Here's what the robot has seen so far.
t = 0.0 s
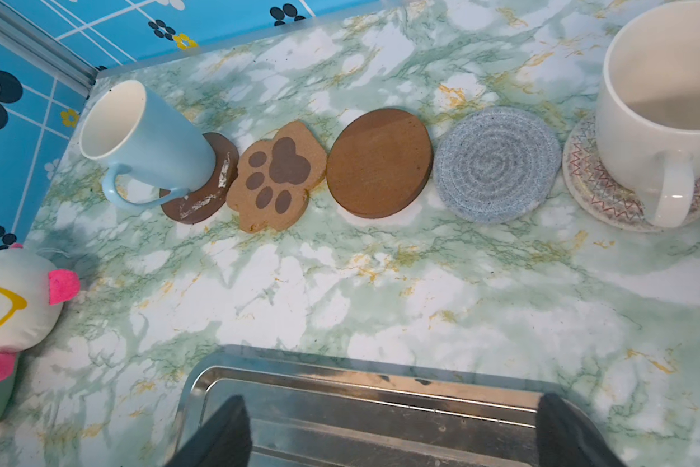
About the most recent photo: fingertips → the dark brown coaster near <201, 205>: 0.402 m
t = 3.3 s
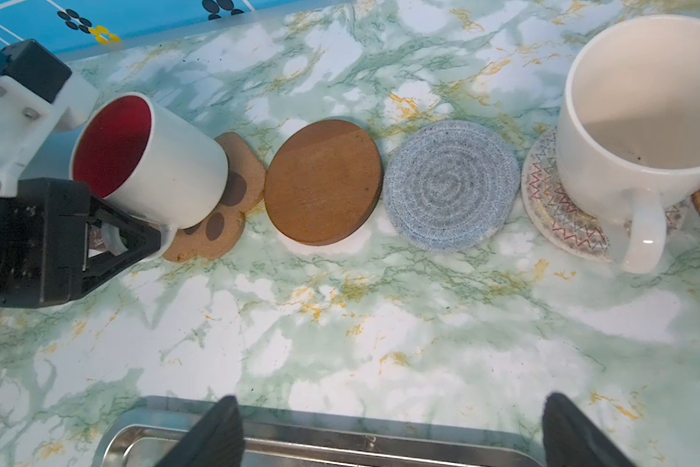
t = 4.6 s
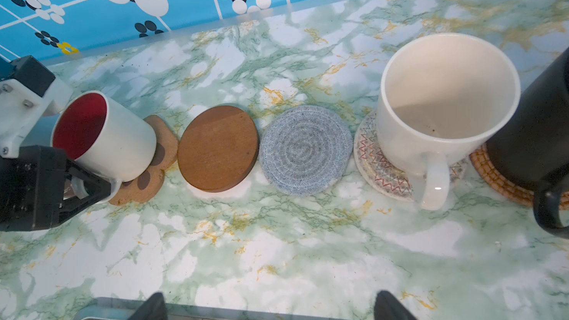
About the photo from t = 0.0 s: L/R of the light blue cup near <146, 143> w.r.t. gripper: Left
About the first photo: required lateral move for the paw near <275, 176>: Left
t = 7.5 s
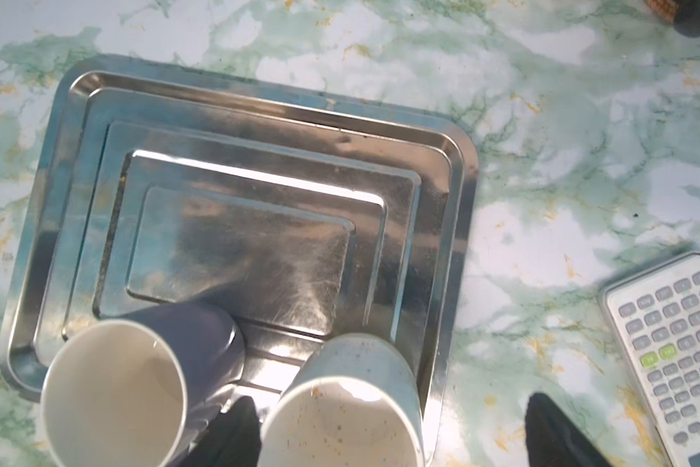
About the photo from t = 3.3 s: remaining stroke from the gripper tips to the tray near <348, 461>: 0.091 m
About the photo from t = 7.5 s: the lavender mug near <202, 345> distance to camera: 0.240 m
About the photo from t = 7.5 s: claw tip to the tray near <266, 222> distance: 0.228 m
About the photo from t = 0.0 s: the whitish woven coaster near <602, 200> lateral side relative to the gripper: Right
